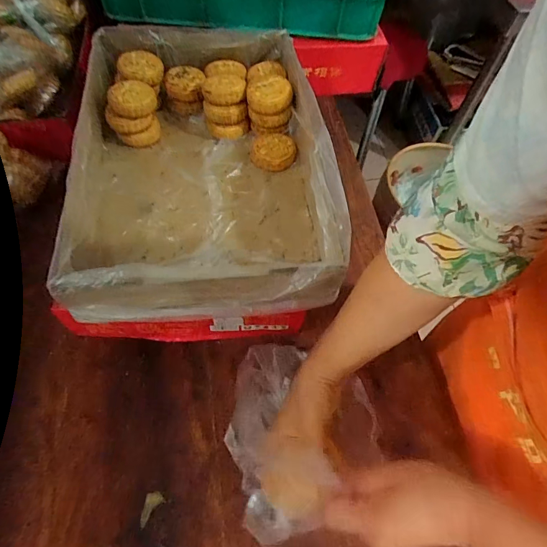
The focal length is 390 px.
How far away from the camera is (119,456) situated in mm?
464

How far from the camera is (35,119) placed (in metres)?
0.561

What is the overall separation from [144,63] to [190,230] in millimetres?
266

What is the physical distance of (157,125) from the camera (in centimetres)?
59.5

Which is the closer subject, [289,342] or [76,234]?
[76,234]

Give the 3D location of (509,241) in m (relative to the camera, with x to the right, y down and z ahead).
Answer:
(0.179, -0.024, 0.294)

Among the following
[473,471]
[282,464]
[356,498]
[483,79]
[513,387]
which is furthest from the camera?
[483,79]

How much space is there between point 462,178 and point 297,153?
33.6 centimetres

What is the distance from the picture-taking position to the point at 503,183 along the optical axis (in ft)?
0.823

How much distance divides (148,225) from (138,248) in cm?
4.1

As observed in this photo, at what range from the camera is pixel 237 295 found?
422 millimetres

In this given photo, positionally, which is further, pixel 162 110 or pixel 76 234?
pixel 162 110

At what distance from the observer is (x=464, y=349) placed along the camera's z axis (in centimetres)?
56.5

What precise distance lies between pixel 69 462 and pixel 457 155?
51.5 cm

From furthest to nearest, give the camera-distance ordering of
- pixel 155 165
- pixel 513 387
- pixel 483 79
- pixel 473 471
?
pixel 483 79
pixel 155 165
pixel 473 471
pixel 513 387

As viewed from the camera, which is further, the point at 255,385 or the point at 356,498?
the point at 255,385

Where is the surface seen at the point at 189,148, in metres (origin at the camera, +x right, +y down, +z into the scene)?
(-0.130, -0.194, 0.598)

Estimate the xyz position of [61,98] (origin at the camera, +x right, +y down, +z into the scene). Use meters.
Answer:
(-0.319, -0.263, 0.581)

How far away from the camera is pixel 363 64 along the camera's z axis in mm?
754

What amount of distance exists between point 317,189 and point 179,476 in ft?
1.251

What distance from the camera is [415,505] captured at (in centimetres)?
30.7

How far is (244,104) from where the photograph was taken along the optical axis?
22.71 inches

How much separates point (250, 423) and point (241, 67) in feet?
1.780
